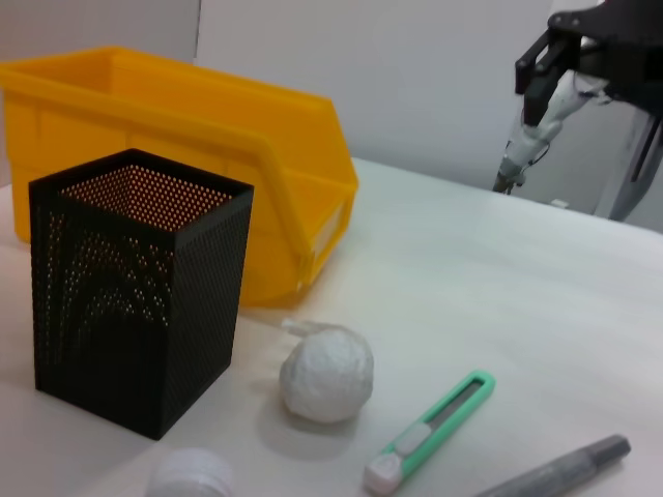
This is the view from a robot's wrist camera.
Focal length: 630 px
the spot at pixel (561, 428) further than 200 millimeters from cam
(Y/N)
Y
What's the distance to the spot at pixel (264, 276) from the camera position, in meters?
roughly 0.392 meters
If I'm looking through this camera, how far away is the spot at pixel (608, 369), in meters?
roughly 0.425 meters
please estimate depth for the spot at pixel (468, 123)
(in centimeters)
roughly 76.8 centimeters
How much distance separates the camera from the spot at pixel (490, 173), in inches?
roughly 30.9 inches
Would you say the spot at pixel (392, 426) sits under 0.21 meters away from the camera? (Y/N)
N
